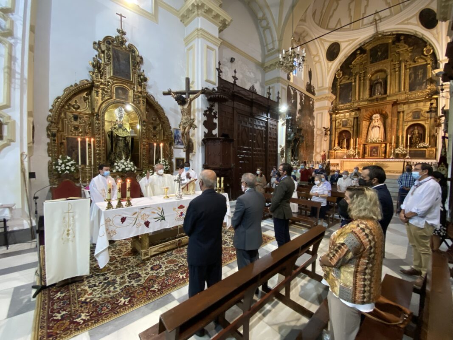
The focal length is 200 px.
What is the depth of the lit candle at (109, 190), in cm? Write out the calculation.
Edges: (109, 180), (109, 200)
Physical size ≈ 33.5 cm
Size in pixels = 200 - 180 = 20 px
Depth = focal length × physical size / size in pixels = 200 × 33.5 / 20 = 335.0 cm
